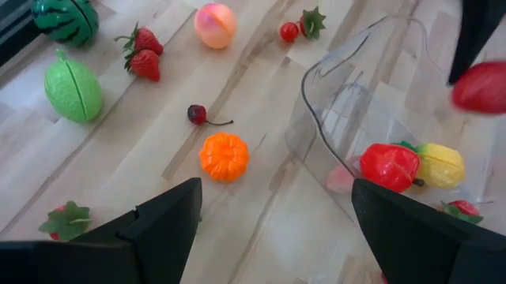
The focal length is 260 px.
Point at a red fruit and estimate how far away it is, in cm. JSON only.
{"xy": [478, 94], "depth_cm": 18.2}
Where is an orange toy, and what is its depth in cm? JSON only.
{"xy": [224, 155], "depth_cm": 25.8}
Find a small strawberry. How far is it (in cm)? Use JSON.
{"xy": [143, 59], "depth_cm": 29.0}
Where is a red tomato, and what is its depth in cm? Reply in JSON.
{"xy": [389, 161], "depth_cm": 26.8}
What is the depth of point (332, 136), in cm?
32.3
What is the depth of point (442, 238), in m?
0.062
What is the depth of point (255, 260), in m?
0.264
